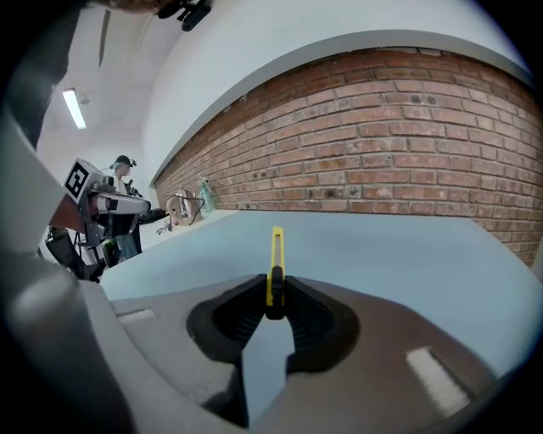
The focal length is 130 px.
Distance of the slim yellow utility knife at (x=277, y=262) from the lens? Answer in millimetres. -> 123 mm.
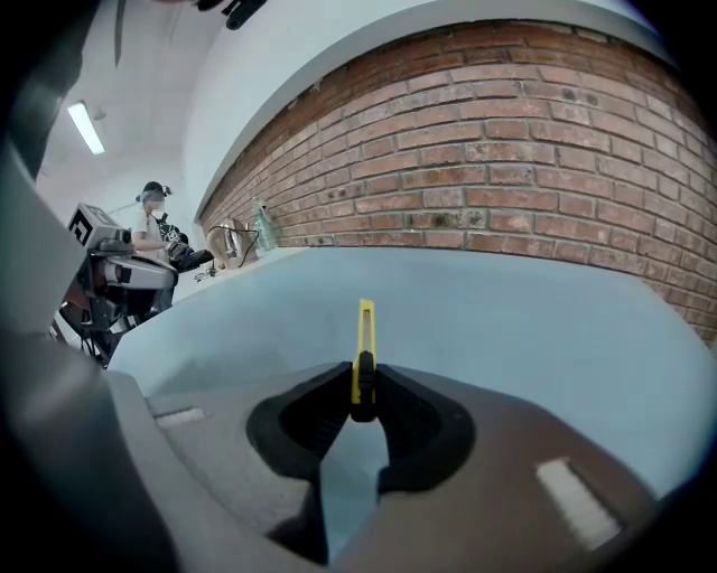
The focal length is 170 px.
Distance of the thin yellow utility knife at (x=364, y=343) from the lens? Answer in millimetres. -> 125 mm.
